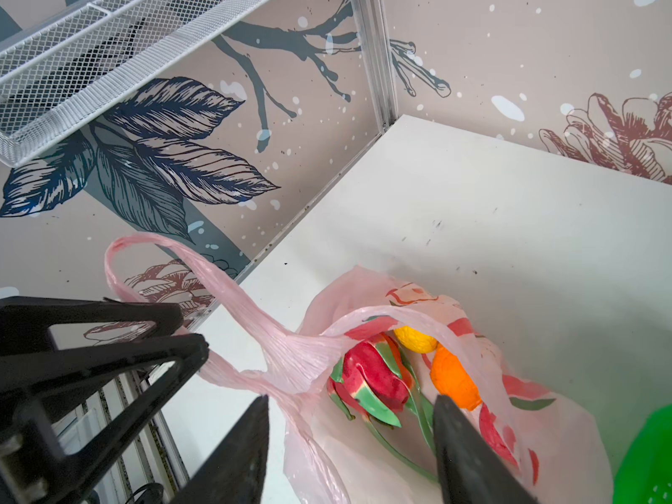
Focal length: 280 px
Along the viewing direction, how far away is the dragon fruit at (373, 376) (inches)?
approximately 11.8 in

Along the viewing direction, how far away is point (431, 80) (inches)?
approximately 22.1 in

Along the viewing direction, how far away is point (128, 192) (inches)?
approximately 16.7 in

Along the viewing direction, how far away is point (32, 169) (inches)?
approximately 13.9 in

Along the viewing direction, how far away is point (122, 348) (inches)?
approximately 5.0 in

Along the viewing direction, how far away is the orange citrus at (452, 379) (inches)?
approximately 11.4 in

